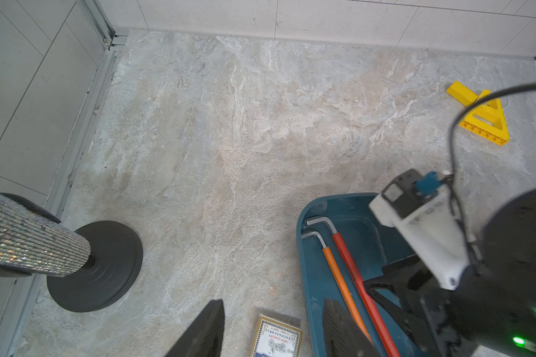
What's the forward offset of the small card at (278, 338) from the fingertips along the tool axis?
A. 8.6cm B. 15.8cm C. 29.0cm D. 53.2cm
A
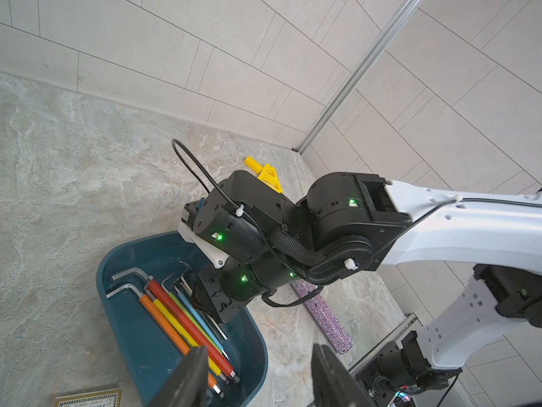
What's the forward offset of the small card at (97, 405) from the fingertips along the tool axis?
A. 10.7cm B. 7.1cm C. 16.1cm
B
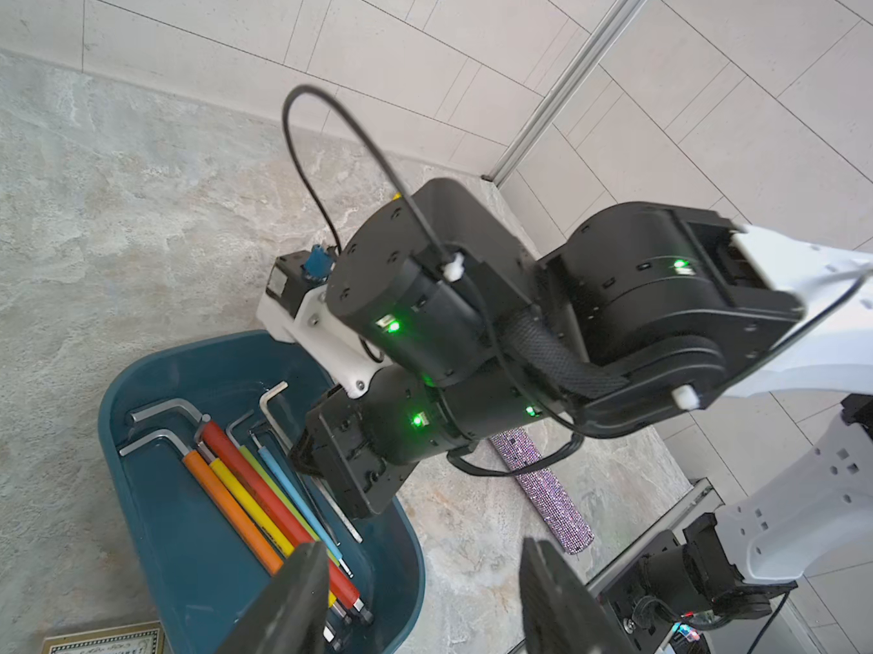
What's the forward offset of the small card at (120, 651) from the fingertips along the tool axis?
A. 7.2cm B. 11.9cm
A
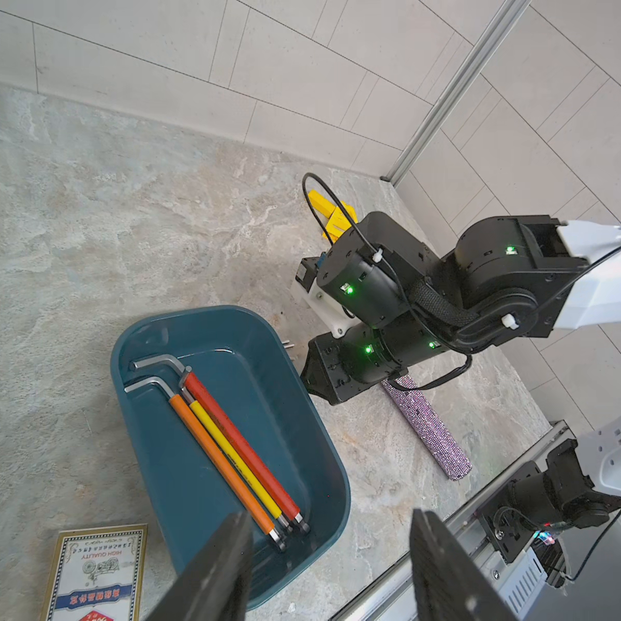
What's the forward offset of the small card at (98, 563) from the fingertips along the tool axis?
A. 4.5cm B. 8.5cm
B
